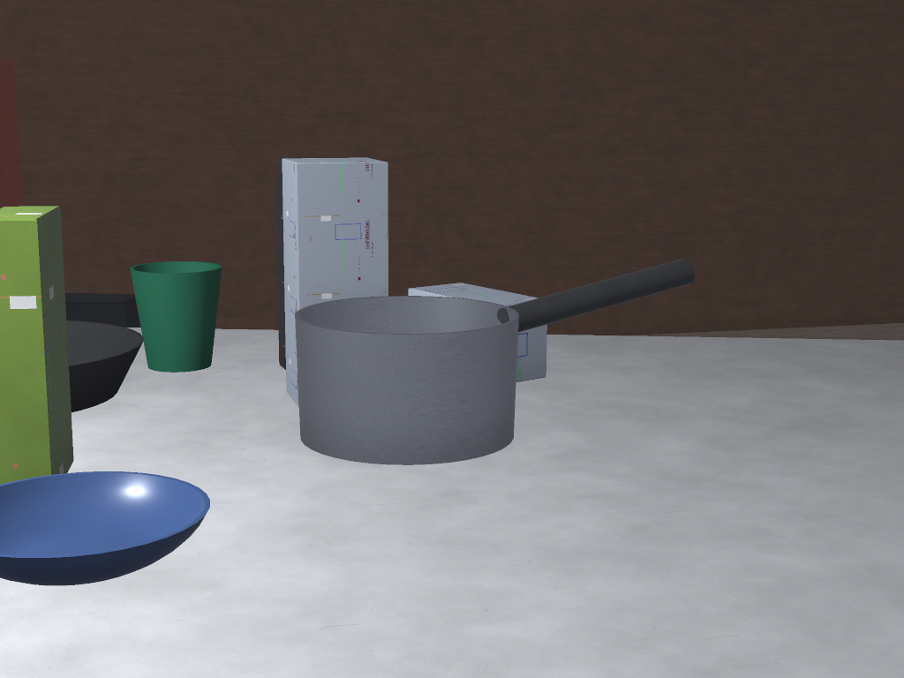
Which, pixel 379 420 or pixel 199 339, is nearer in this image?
pixel 379 420

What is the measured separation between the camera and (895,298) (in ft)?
16.87

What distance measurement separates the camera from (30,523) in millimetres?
750

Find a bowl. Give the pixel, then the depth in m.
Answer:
(93, 524), 0.760 m

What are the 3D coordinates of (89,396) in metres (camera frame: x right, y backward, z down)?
(-0.299, -1.053, 0.048)

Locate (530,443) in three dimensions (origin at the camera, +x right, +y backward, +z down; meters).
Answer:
(0.059, -0.964, 0.079)

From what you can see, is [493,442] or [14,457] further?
[493,442]

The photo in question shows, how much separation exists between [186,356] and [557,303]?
38.4cm

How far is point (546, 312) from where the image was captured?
1.00m

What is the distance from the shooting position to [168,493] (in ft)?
2.51

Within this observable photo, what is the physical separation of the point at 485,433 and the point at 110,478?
27.6cm

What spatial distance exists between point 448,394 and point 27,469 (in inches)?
11.23

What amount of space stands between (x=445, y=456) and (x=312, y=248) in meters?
0.23

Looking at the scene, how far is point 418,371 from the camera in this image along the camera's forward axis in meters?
0.89

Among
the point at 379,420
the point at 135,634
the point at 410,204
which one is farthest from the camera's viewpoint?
the point at 410,204

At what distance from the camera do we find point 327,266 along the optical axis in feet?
3.40

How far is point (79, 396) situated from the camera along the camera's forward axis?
3.419ft

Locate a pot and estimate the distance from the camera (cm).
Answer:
(433,372), 89.4 cm

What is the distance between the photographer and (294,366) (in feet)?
3.53
